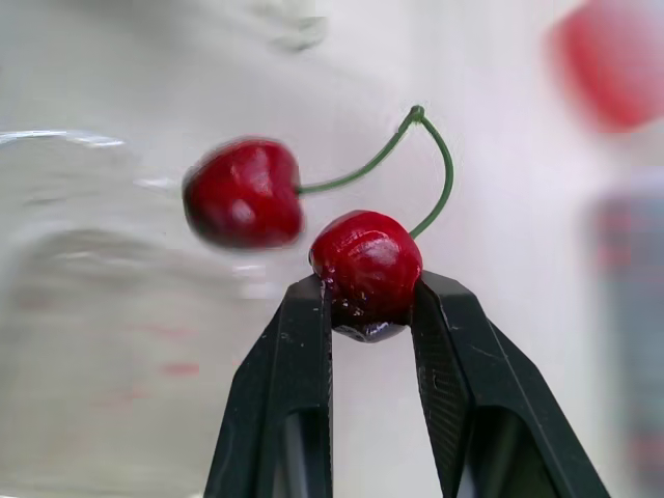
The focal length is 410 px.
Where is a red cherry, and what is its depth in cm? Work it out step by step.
Location: (239, 196)
Edges: (183, 199), (294, 189)
Span in the image = sqrt((294 - 183)^2 + (199 - 189)^2) = 111 px
Actual span ≈ 2.6 cm
Depth = focal length * actual span / span in the image = 410 * 2.6 / 111 = 9.6 cm
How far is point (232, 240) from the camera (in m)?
0.10
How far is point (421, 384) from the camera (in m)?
0.08
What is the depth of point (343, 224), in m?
0.09
